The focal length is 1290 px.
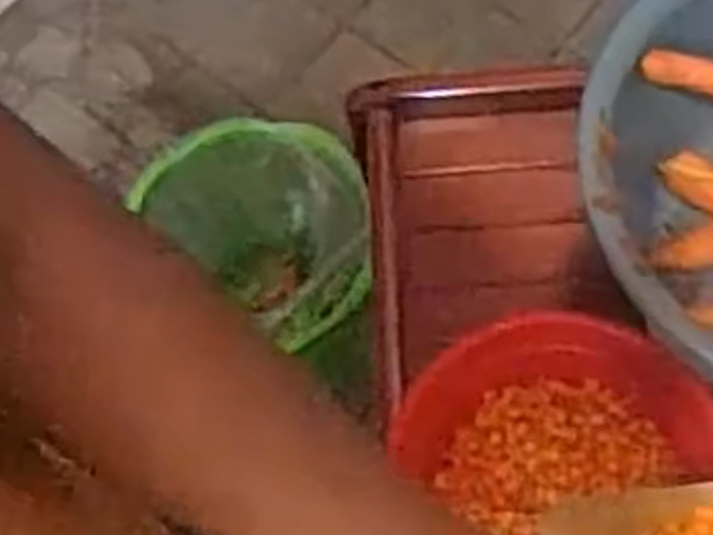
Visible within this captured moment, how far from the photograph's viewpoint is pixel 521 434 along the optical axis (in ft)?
2.62

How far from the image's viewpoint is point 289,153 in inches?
53.02

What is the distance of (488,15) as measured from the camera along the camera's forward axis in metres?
1.65

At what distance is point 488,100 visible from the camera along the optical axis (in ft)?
2.96

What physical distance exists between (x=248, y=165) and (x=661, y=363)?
66.4 cm

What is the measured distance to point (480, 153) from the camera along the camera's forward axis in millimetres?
900

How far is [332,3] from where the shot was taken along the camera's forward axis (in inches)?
65.06

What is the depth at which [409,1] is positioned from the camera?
1.65 metres

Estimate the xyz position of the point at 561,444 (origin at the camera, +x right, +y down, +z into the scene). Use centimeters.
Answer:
(12.7, 10.8, 79.3)

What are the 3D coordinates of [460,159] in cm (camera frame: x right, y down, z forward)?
(7.3, -7.6, 90.0)

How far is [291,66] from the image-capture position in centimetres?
163.5

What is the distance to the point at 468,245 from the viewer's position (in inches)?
35.03

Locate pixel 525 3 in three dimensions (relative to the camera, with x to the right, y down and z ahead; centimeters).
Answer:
(22.2, -34.7, 166.6)
